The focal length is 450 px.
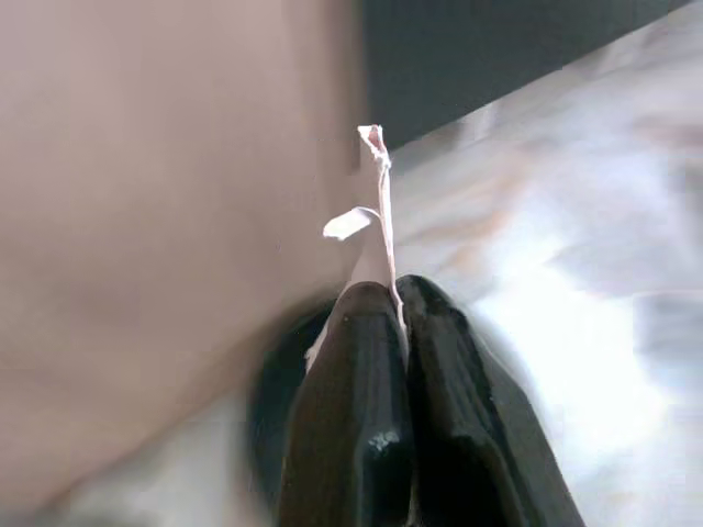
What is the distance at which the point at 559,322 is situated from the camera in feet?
2.540

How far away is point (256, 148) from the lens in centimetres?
31.9

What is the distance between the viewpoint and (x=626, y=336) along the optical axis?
772mm

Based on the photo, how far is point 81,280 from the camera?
1.053ft

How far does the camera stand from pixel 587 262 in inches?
32.46

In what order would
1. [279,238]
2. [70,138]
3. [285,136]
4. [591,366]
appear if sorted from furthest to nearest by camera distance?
[591,366] > [279,238] > [285,136] > [70,138]

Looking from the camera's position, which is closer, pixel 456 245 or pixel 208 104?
pixel 208 104

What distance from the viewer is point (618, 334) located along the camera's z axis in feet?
2.532

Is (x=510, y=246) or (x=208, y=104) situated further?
(x=510, y=246)

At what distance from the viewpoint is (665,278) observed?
0.815 meters

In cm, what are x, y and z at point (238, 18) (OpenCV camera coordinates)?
(-6.2, -13.3, 24.2)

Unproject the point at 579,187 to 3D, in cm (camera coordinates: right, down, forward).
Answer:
(46.5, -15.0, 90.1)

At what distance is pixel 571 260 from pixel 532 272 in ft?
0.274

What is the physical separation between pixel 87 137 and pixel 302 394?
24.6 cm

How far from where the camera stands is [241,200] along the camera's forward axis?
1.147ft

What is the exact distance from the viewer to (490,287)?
0.799 metres

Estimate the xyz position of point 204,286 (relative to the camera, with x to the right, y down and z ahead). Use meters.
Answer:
(-0.134, 0.023, 0.405)

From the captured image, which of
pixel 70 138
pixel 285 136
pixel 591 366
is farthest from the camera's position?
pixel 591 366

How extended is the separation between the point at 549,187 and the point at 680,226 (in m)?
0.258

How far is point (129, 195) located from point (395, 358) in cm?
27.8

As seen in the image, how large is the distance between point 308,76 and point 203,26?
0.259 feet

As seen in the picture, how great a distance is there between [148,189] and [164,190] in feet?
0.034
